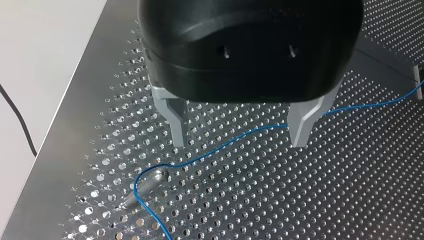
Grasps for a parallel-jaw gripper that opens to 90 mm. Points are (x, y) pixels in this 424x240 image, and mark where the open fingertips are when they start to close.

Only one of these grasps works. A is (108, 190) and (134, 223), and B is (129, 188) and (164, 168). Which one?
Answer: B

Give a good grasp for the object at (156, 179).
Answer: [[136, 169], [161, 199]]

